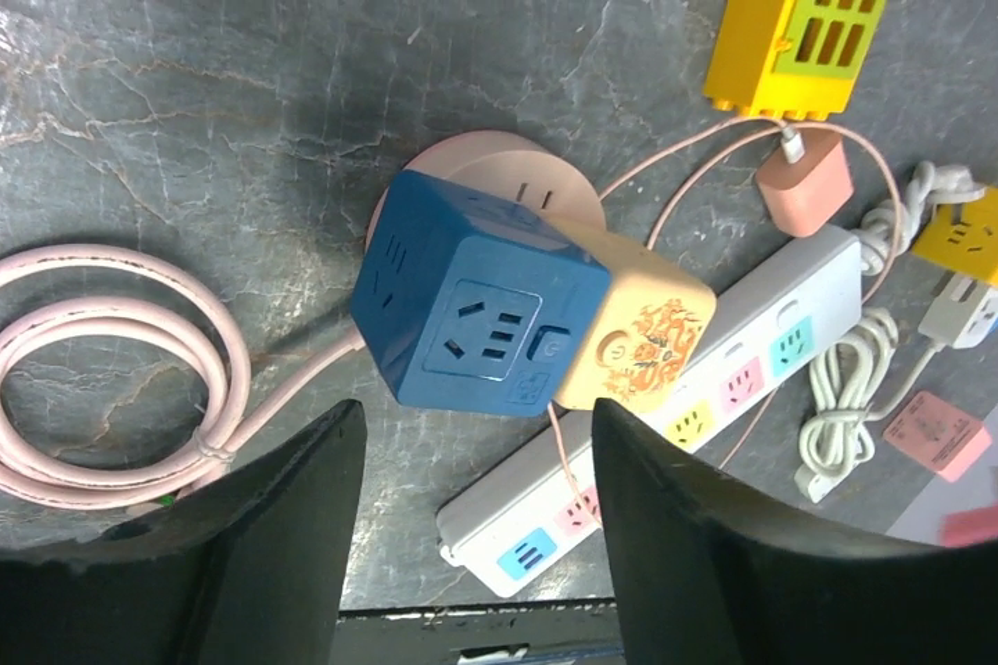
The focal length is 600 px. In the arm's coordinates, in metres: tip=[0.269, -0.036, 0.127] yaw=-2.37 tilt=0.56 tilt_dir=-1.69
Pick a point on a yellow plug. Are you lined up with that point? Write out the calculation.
Yellow plug: at (990, 238)
Where the gripper would land: (424, 343)
Error right in the image ≈ 0.421 m
Error up in the image ≈ -0.061 m (as if seen from straight overhead; perspective puts the point's pixel above the landing spot)
Image right, in the arm's axes = (cos(yaw), sin(yaw)) = (cos(-2.37), sin(-2.37)) = (-0.717, -0.697)
Image up, in the arm's axes = (-sin(yaw), cos(yaw)) = (0.697, -0.717)
Move = error right * image right + error up * image up = 0.421 * (-0.717, -0.697) + (-0.061) * (0.697, -0.717) = (-0.344, -0.250) m
Goal = tip + move = (0.269, -0.036) + (-0.344, -0.250) = (-0.075, -0.286) m
Length of the move = sqrt((-0.344)^2 + (-0.250)^2) = 0.425 m
Lined up (within 0.02 m)? 0.425 >= 0.02, so no
